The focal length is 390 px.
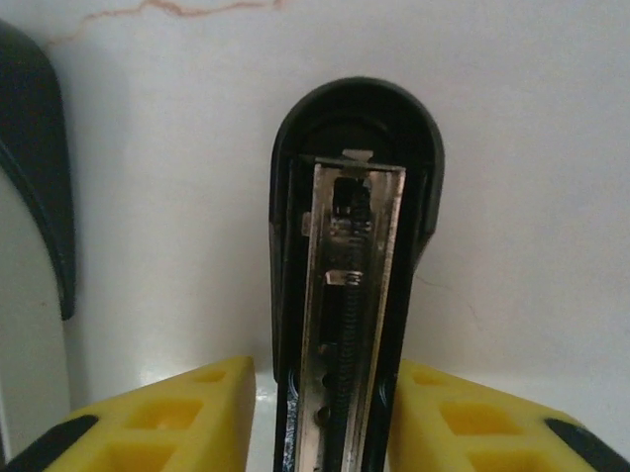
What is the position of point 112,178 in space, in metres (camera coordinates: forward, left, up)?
(0.087, 0.046, 0.013)

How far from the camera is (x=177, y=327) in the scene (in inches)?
3.78

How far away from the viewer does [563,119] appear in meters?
0.082

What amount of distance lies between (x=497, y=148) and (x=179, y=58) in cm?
7.0

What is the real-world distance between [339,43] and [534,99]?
0.140 ft

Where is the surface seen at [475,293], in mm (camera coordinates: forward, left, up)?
(92, -38, -14)

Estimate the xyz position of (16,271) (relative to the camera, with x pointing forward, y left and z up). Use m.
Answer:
(0.073, 0.057, -0.007)

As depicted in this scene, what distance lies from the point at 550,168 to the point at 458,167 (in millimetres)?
20

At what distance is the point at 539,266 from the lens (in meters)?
0.090

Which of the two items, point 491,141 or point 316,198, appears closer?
point 316,198

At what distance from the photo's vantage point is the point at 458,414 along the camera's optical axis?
0.231 ft

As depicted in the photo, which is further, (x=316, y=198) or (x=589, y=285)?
(x=589, y=285)

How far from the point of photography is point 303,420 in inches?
2.95

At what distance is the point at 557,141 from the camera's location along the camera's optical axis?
3.28 inches

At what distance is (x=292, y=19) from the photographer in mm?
78

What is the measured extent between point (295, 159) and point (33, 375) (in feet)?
0.230

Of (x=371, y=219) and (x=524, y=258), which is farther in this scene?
(x=524, y=258)

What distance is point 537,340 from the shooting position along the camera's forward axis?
3.75 inches

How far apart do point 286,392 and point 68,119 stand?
0.245 feet

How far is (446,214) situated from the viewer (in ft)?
0.288

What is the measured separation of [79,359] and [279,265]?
68 millimetres
